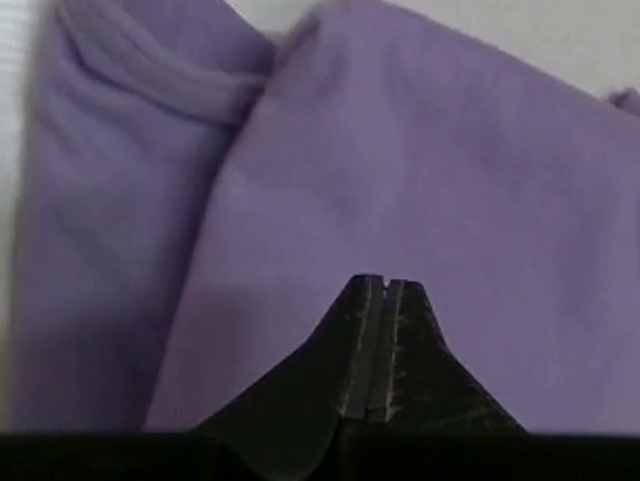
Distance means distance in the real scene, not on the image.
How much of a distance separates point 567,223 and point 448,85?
6.5 centimetres

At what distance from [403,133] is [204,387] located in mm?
87

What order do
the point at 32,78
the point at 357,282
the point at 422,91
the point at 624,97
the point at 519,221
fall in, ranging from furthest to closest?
1. the point at 624,97
2. the point at 519,221
3. the point at 422,91
4. the point at 32,78
5. the point at 357,282

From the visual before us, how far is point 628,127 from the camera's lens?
0.851 feet

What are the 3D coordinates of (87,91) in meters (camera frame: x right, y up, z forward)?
(-0.055, 0.035, 0.201)

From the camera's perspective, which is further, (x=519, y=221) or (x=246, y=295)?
(x=519, y=221)

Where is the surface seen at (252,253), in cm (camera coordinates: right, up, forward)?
(-1.7, -0.3, 21.7)

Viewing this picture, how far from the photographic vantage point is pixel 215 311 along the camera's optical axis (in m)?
0.214

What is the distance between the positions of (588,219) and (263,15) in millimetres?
122

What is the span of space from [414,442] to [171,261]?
7.38 inches

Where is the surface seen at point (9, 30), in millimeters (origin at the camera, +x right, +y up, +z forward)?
(-70, 48, 194)

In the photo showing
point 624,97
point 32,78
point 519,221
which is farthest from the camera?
point 624,97

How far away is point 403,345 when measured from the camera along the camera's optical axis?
0.350 ft

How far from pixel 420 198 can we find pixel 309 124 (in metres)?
0.043

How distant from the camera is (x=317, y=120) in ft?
0.710

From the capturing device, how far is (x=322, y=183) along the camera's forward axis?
0.222m

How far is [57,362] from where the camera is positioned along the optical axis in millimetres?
207

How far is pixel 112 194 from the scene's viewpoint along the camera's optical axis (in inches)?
8.21

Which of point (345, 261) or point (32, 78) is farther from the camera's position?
point (345, 261)

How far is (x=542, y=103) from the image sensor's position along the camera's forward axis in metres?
0.244

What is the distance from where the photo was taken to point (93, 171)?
20.6cm

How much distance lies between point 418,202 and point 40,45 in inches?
4.24
